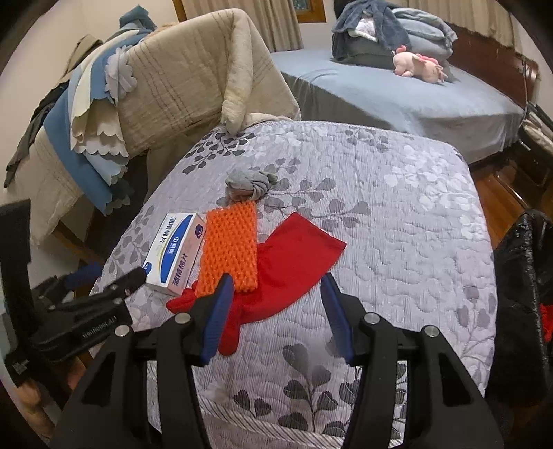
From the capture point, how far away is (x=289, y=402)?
14.2 centimetres

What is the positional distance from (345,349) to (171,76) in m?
0.548

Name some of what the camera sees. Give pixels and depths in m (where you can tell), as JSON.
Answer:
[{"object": "black bag", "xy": [522, 304]}, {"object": "grey wad", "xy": [251, 183], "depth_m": 0.268}, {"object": "red cloth", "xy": [297, 256], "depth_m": 0.229}]

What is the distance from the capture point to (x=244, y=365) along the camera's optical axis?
0.559 feet

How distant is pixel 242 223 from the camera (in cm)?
25.1

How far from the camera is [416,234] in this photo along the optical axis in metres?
0.217

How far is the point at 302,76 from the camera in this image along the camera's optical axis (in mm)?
877

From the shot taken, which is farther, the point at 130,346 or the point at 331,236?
the point at 331,236

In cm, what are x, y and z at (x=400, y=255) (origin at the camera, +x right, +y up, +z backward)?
(13.7, -3.2, -20.8)

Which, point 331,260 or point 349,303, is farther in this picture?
point 331,260

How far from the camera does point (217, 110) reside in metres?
0.474

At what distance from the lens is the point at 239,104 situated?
0.366 metres

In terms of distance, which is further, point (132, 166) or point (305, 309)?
point (132, 166)

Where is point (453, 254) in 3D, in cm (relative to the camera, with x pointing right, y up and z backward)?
(21.1, -3.3, -18.8)

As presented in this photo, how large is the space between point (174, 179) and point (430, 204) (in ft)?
1.431

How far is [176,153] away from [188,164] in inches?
52.85

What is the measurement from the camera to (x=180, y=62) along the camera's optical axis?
1.083ft

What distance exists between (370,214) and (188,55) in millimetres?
489
